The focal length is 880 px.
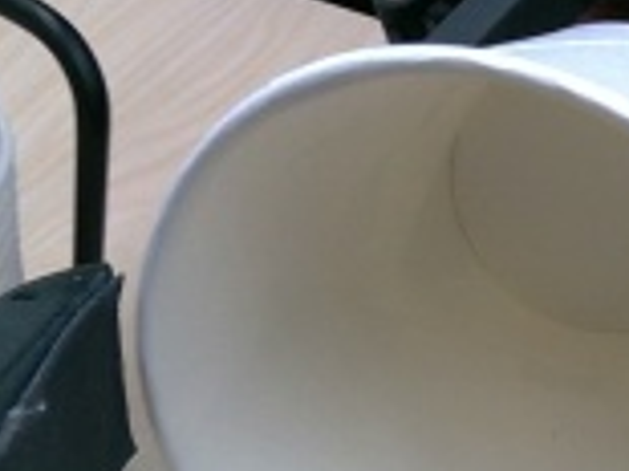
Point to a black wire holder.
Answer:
(71, 38)

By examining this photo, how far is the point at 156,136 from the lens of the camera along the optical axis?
394 mm

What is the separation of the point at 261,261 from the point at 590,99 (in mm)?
46

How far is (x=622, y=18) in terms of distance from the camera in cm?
18.7

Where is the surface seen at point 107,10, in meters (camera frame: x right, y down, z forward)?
(-0.111, -0.122, 0.489)

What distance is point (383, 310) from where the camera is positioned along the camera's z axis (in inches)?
4.79

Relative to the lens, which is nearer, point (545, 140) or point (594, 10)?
point (545, 140)

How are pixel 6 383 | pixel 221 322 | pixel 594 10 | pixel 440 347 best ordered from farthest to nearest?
pixel 594 10
pixel 440 347
pixel 221 322
pixel 6 383

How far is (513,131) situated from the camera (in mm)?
137

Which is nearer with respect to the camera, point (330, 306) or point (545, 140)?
point (330, 306)

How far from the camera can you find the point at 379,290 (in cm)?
12.2

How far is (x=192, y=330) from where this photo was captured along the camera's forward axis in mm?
95

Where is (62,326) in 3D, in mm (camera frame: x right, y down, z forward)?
(-24, 9, 85)

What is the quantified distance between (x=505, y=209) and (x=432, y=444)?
0.044 m

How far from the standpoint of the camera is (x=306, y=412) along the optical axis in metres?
0.108

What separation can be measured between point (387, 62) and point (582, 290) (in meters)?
0.080

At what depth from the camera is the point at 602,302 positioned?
0.140 metres

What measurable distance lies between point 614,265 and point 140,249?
21.9 centimetres
